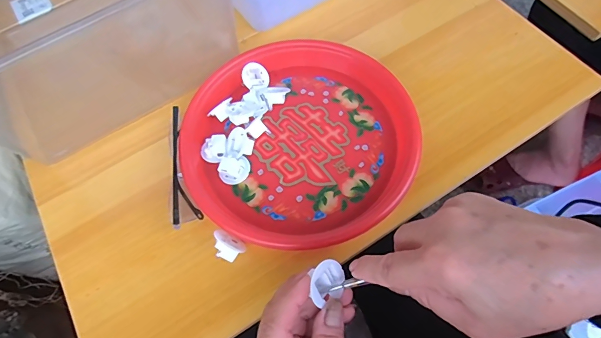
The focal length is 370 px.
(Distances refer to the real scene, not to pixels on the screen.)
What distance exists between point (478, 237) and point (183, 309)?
0.259m

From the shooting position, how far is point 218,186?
14.84 inches

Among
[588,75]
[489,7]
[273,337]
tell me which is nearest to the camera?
[273,337]

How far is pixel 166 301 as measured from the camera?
13.24 inches

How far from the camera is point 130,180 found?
39.0 centimetres

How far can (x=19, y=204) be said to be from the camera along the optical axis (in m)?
0.423

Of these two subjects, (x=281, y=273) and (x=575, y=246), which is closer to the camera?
(x=575, y=246)

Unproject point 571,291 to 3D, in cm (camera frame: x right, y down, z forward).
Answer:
(12.9, 5.8, 17.6)

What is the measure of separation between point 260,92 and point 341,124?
97 mm

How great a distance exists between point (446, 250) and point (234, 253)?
197 mm

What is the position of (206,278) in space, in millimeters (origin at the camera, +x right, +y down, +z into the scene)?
(-87, 102, 341)

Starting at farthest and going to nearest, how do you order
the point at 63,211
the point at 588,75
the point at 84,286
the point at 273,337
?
the point at 588,75
the point at 63,211
the point at 84,286
the point at 273,337

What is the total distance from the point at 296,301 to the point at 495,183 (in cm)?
78.8

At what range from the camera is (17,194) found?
1.381 feet

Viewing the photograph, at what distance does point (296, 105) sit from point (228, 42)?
111 millimetres

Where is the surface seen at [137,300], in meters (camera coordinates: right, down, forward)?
(-0.149, 0.120, 0.336)

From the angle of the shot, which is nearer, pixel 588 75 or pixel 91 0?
pixel 588 75

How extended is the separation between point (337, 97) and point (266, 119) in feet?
0.278

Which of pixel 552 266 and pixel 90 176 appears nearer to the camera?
pixel 552 266

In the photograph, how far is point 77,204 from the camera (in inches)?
14.95

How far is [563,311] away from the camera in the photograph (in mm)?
175

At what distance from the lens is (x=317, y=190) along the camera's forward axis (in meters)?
0.371

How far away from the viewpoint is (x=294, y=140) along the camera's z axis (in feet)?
1.306
